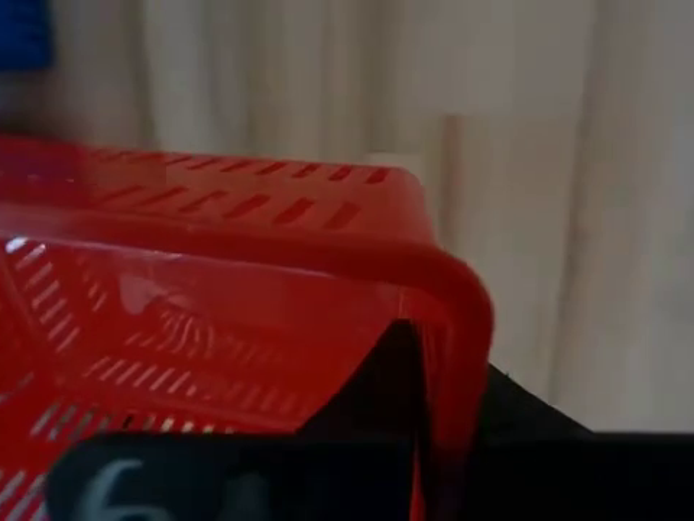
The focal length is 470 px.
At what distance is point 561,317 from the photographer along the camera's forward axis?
0.978 ft

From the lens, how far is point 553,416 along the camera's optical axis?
0.206ft

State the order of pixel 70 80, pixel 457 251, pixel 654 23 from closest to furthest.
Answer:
pixel 654 23
pixel 457 251
pixel 70 80

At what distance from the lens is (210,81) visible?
35.6 centimetres

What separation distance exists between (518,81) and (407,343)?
0.24 metres

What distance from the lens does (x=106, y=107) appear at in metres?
0.40

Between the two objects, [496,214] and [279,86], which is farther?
[279,86]

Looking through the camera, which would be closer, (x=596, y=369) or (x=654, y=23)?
(x=654, y=23)

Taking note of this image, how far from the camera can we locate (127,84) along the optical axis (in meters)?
0.39

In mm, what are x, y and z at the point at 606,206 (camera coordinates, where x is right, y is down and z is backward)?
(156, -32, -270)

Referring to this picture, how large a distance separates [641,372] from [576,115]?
0.17 metres

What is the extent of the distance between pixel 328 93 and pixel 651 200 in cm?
21.4

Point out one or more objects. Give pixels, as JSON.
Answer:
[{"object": "red basket", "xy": [172, 319]}]

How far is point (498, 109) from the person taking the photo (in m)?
0.28

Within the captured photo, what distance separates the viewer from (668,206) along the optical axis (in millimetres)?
257

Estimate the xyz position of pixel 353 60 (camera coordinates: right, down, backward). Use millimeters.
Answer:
(5, -131, -308)

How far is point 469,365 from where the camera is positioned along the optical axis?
6.6cm

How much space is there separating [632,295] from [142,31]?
1.306ft
